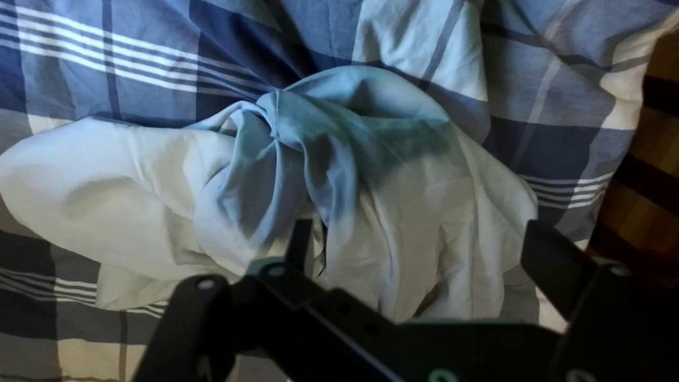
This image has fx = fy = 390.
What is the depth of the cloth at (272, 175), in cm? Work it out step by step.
Real size ≈ 48.9 cm
Edge pixels: (34, 136), (532, 218)
Size in pixels = √((532 - 34)² + (218 - 136)²) = 505 px
Distance = focal length · real size / size in pixels = 390 · 48.9 / 505 = 37.8 cm
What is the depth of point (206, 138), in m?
0.349
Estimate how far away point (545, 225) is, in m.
0.150
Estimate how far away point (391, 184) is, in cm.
31.5
